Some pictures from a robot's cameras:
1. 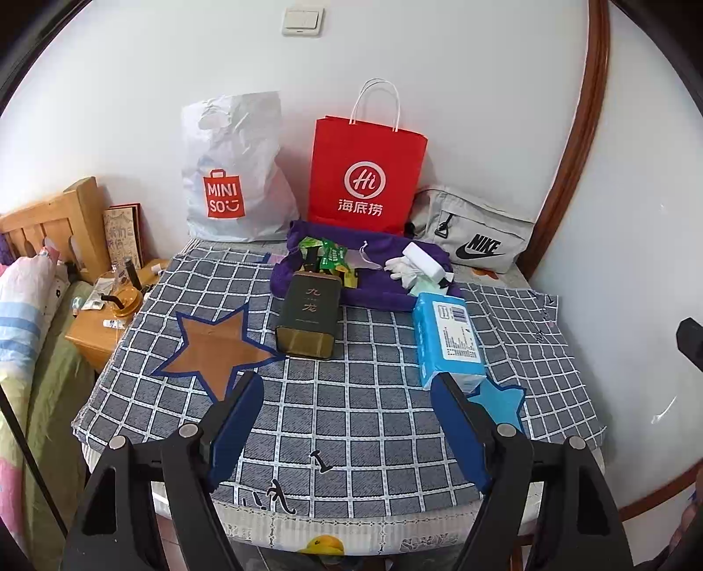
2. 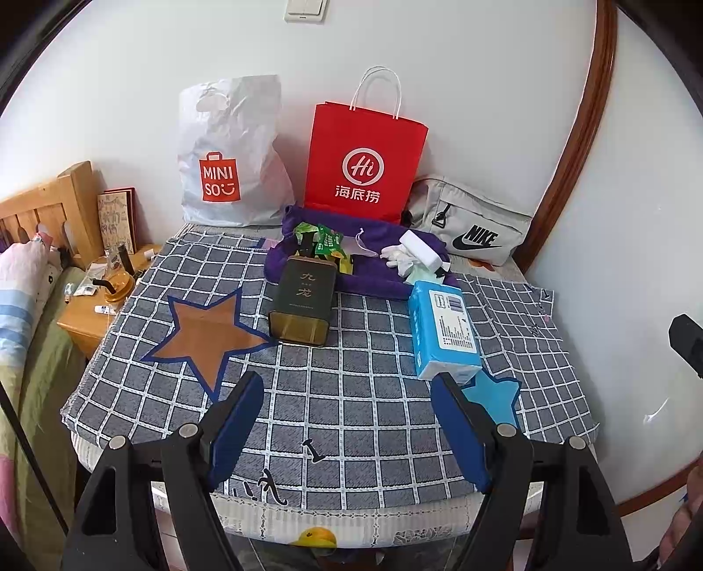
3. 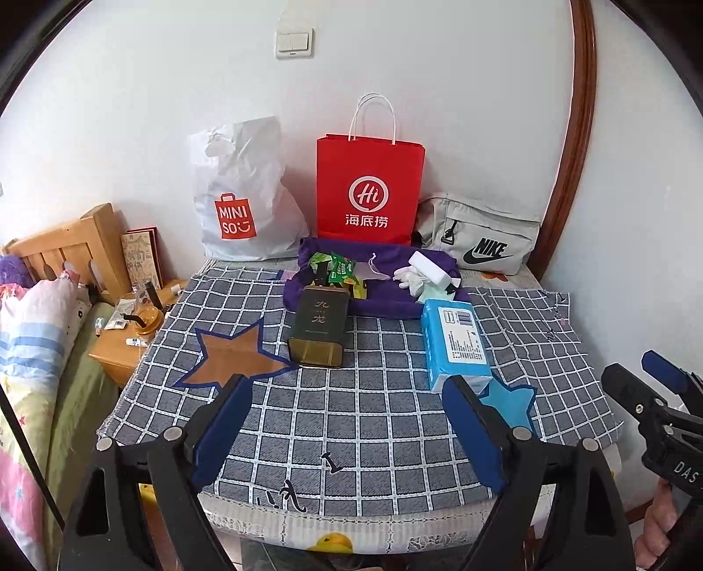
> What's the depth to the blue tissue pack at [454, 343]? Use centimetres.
around 38.0cm
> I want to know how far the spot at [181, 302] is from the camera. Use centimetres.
around 47.2cm
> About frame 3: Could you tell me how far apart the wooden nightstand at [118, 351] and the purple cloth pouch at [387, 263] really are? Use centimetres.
around 78.8cm
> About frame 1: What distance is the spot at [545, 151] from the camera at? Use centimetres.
around 54.0cm
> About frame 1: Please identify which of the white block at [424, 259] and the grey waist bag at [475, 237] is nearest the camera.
the white block
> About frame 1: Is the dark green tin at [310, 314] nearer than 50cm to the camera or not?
yes
